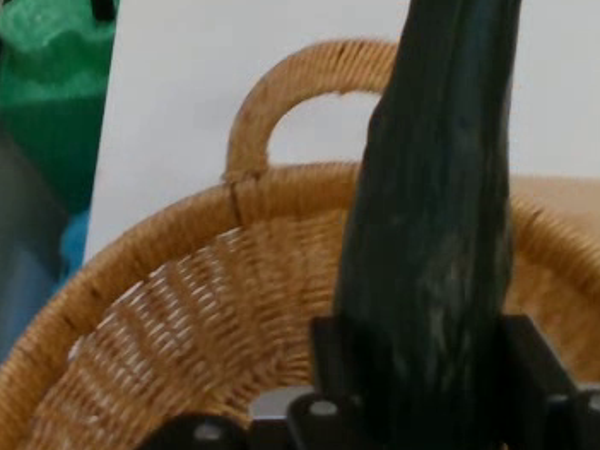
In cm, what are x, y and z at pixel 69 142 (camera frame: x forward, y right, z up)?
(81.6, -18.5, 6.6)

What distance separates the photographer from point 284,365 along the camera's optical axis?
445 mm

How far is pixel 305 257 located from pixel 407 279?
0.880 ft

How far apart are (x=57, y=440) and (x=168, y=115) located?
0.22 m

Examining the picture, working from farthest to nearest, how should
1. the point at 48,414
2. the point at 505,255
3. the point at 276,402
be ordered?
the point at 48,414, the point at 505,255, the point at 276,402

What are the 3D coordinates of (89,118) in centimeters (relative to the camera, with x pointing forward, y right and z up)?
(79.3, -16.3, 8.3)

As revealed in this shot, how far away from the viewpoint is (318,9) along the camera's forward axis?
1.957 ft

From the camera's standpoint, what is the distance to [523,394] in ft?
0.53

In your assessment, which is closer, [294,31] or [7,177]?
[294,31]

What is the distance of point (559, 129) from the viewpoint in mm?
516

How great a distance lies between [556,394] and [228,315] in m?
0.31

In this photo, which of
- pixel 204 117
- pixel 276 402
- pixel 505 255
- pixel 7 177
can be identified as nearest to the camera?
pixel 276 402

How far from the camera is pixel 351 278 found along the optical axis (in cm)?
18.1

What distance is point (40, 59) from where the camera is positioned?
0.76m

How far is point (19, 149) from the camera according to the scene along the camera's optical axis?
837 millimetres

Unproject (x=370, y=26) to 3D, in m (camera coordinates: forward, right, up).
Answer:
(0.580, 0.039, 0.111)

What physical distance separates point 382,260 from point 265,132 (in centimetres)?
23.5

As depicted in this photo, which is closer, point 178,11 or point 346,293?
point 346,293

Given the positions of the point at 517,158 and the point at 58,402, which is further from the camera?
the point at 517,158

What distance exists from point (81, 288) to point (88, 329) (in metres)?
0.02

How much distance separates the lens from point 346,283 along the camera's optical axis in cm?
18.2

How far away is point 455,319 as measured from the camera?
171 millimetres

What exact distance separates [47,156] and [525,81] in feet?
1.43
